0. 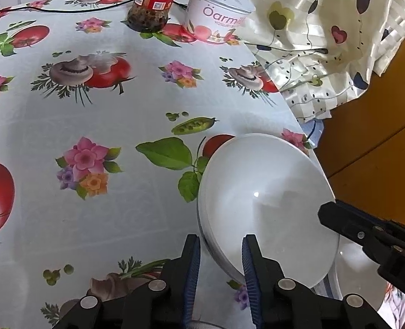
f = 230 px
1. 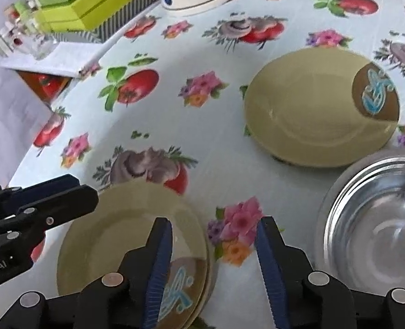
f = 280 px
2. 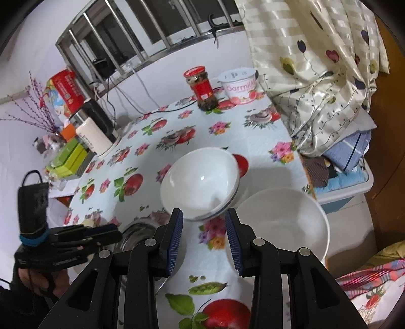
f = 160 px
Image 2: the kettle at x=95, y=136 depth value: 0.51 meters.
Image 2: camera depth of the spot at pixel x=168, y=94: 0.68 meters.
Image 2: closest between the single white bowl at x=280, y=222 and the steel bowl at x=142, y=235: The single white bowl.
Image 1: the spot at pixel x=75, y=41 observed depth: 0.58 meters.
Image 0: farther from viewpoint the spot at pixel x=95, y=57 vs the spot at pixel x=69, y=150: The spot at pixel x=95, y=57.
